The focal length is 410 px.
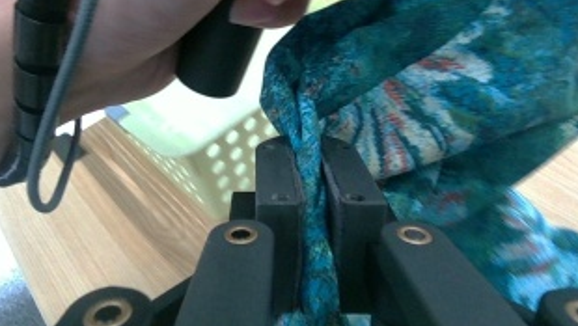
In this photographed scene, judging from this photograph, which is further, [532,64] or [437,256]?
[532,64]

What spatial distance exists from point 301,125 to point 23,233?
0.298m

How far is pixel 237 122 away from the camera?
0.245m

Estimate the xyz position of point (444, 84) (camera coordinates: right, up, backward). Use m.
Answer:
(0.050, 0.025, -0.133)

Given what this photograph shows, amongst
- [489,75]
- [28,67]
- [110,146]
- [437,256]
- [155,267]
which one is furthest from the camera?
[110,146]

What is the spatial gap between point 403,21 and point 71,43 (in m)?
0.103

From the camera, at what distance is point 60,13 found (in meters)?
0.106

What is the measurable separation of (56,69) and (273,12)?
68 millimetres

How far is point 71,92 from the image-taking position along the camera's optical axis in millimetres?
125

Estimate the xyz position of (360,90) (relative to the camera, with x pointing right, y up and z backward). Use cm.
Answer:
(2.3, 2.4, -13.3)

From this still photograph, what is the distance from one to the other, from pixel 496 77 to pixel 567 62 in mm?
21

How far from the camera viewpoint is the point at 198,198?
0.281m

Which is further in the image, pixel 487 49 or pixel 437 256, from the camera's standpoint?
pixel 487 49

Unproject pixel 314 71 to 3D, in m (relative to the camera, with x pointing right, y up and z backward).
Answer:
(0.007, 0.026, -0.113)

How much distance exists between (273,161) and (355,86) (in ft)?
0.172

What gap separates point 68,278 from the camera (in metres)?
0.275

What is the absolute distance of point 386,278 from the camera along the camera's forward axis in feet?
0.223

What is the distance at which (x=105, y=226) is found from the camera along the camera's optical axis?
0.989ft

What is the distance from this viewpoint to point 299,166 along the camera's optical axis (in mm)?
95

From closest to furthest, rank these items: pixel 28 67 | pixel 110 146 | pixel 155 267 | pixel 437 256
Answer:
pixel 437 256, pixel 28 67, pixel 155 267, pixel 110 146

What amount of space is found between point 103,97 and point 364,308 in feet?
0.363

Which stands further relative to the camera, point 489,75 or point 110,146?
point 110,146

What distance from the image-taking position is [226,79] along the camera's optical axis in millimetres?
146
